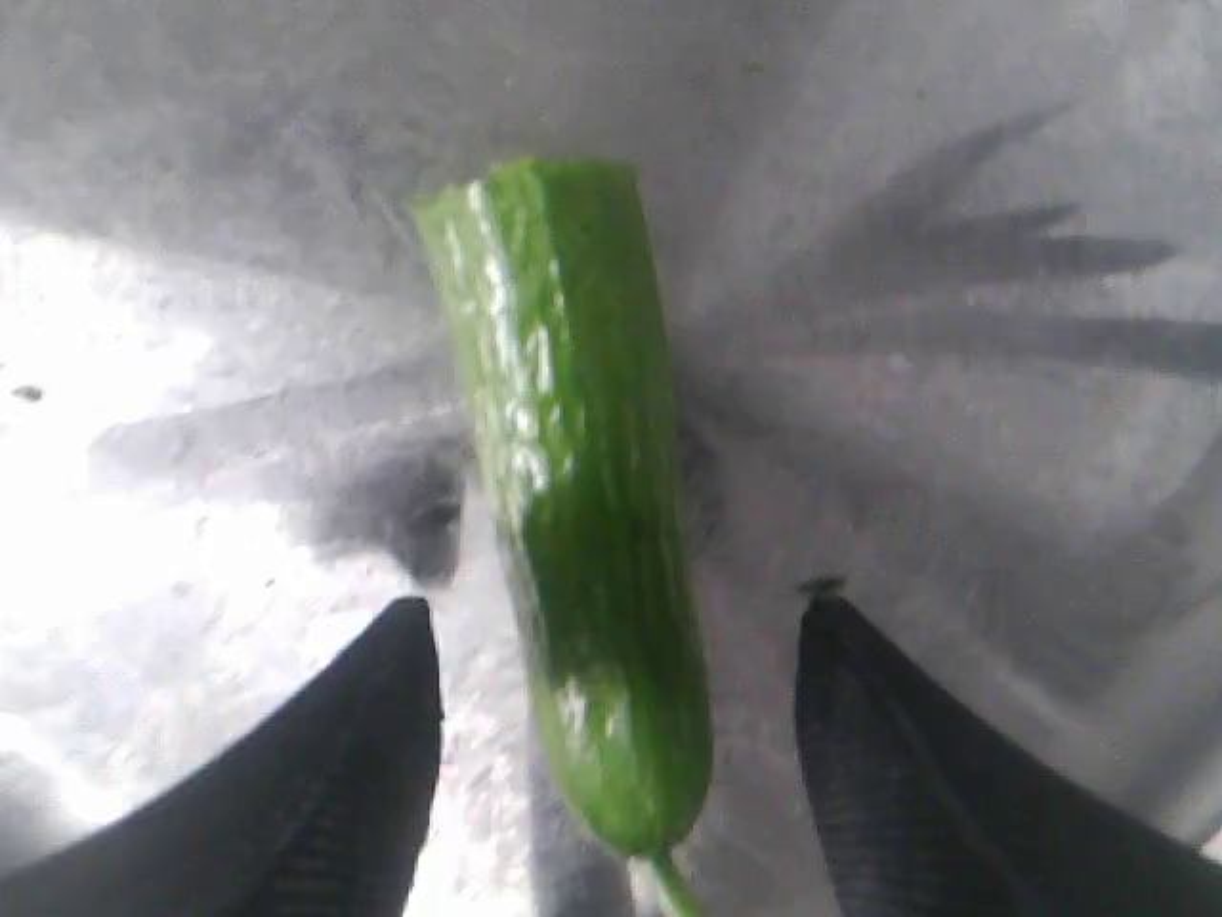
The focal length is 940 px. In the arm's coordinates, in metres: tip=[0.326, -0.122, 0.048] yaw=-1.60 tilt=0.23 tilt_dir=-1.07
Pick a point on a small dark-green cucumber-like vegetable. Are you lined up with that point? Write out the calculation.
Small dark-green cucumber-like vegetable: pixel (541, 262)
Going straight down, the gripper lands at: (620, 667)
Gap right in the image ≈ -0.010 m
Gap up in the image ≈ 0.052 m
Image right, in the arm's axes = (cos(yaw), sin(yaw)) = (cos(-1.60), sin(-1.60)) = (-0.029, -1.000)
Image up, in the arm's axes = (-sin(yaw), cos(yaw)) = (1.000, -0.029)
Move = gap right × image right + gap up × image up = -0.010 × (-0.029, -1.000) + 0.052 × (1.000, -0.029) = (0.052, 0.008) m
Goal = tip + move = (0.326, -0.122) + (0.052, 0.008) = (0.378, -0.114) m
Length of the move = √(0.052² + 0.008²) = 0.053 m
Lined up (within 0.02 m)? 0.053 ≥ 0.02, so no
